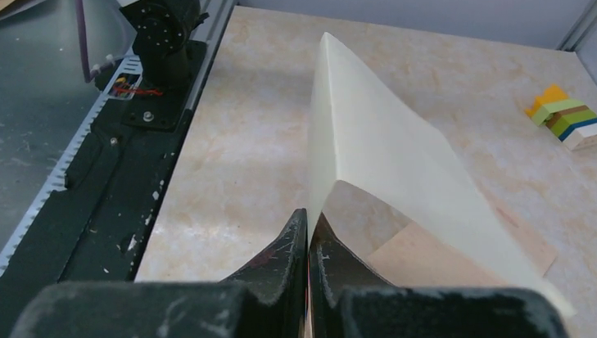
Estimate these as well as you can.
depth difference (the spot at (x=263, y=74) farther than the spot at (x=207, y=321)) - 54.2 cm
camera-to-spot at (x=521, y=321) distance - 3.1 cm
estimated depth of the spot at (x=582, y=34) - 70.5 cm
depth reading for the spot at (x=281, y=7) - 75.4 cm
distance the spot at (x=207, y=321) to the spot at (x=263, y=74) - 56.9 cm
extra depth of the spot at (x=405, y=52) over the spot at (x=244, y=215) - 22.4 cm
